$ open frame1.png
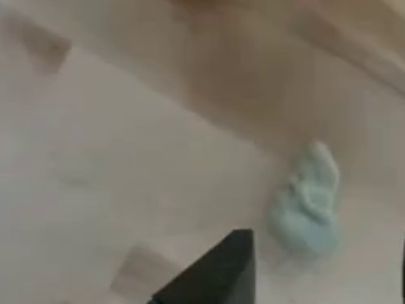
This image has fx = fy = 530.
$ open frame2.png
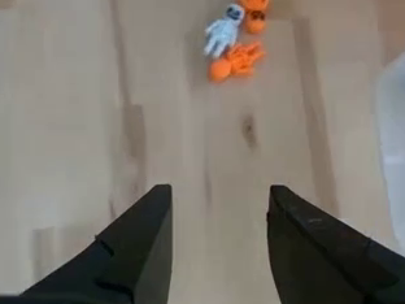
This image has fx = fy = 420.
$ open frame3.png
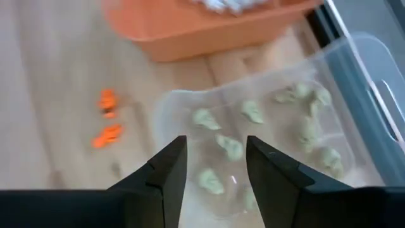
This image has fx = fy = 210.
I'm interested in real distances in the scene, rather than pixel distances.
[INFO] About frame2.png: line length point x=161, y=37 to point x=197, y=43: 2.2cm.
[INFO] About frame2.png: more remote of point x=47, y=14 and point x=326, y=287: Point x=47, y=14.
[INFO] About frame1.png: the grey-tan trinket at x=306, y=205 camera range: 16.2cm.
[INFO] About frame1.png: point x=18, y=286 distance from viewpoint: 17.4cm.
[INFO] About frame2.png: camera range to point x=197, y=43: 25.3cm.
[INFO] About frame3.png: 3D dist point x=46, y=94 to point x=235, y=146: 23.3cm.
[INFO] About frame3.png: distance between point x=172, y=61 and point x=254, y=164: 18.9cm.
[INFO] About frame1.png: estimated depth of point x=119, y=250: 17.0cm.
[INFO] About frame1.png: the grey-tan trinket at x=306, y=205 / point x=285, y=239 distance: 1.3cm.
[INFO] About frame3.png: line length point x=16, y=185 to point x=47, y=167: 3.8cm.
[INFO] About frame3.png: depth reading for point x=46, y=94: 24.8cm.
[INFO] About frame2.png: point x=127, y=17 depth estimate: 24.9cm.
